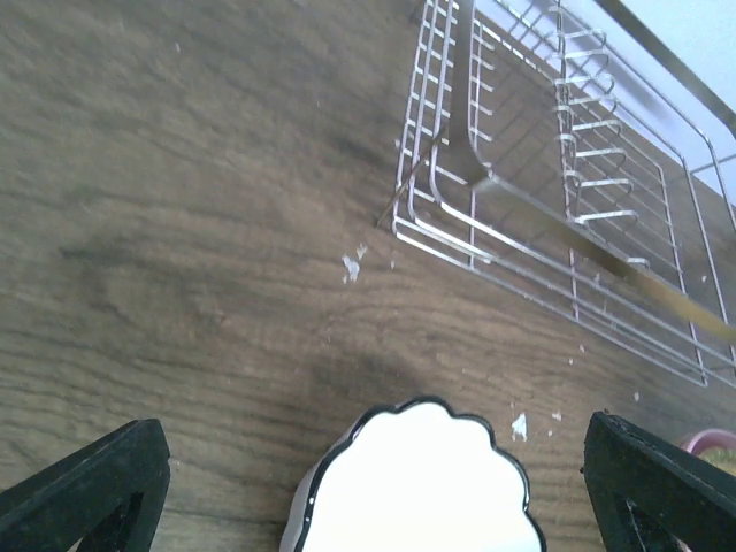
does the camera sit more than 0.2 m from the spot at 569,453 yes
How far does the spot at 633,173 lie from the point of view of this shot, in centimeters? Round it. 56
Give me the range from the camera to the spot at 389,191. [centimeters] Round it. 33
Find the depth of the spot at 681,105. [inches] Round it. 23
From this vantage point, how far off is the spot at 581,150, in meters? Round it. 0.51
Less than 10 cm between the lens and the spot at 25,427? no
